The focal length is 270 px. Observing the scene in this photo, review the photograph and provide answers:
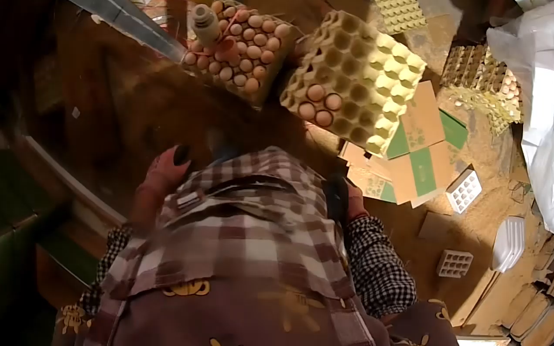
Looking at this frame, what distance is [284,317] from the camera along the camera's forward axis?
173 millimetres

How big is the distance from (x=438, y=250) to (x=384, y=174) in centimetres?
99.7

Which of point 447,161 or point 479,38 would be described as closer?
point 447,161

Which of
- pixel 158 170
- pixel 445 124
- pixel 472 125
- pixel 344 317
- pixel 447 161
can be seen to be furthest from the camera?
pixel 472 125

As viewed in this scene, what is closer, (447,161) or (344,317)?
(344,317)

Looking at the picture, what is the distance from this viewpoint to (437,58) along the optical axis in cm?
122.2

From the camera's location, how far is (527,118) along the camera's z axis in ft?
2.532

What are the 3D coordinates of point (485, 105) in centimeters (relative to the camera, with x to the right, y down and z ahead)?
(105.3, -32.3, 102.5)

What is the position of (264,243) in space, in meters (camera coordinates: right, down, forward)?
(-0.012, 0.064, 0.237)

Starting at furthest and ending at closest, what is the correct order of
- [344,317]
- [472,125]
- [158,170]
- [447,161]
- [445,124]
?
[472,125] → [445,124] → [447,161] → [158,170] → [344,317]

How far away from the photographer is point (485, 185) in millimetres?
1429

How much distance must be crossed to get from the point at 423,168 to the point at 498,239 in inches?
53.93

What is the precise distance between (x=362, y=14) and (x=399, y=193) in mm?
926

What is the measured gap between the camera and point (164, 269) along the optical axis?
20.1 cm

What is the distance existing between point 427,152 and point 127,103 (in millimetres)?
1369

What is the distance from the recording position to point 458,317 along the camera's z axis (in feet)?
5.697

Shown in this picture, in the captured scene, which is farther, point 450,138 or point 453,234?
point 453,234

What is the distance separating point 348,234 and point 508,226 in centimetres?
194.8

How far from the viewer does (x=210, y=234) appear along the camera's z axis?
247mm

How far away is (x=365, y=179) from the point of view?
107.8 cm

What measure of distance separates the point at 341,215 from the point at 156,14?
1.257 meters

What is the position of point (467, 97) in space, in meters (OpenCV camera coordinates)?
(1.042, -0.403, 1.159)

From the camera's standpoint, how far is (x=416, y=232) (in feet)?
4.782
